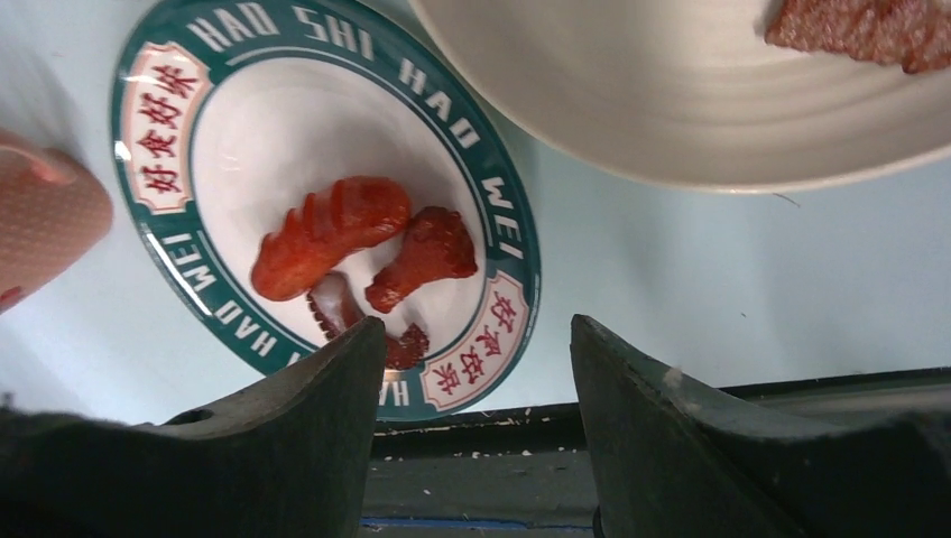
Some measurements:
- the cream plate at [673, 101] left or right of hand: Right
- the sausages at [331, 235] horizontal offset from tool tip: 56mm to the left
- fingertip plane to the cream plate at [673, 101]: 47mm
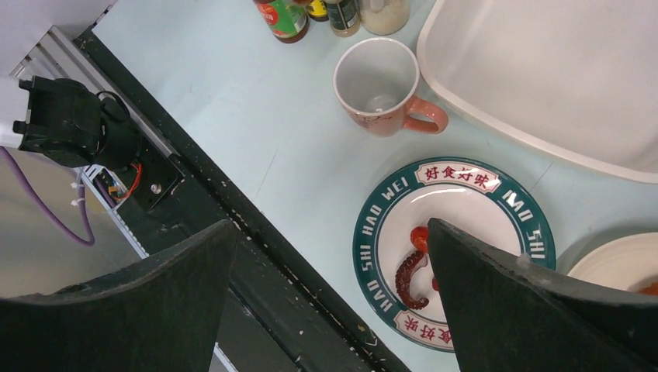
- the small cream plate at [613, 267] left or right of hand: Right
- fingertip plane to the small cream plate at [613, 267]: 57mm
